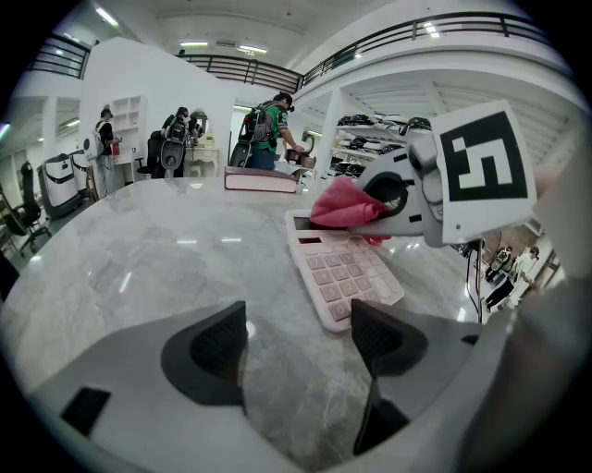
* **the closed book at [263, 179] depth estimate (centimetres):** 38
* **closer one (the point at [189, 154], the calculator at [347, 272]):** calculator at [347, 272]
* **the point at [391, 194] depth beyond the point at [281, 319] (centimetres):** 5
* **the cloth at [347, 206] vs the point at [312, 200] farther:** point at [312, 200]
* **sensor-to-point at [329, 290] distance (centimetres):** 12
* **the point at [424, 200] range from camera (centimetres):** 10
* **distance between the cloth at [347, 206] and the calculator at [347, 272] (centimetres):** 8
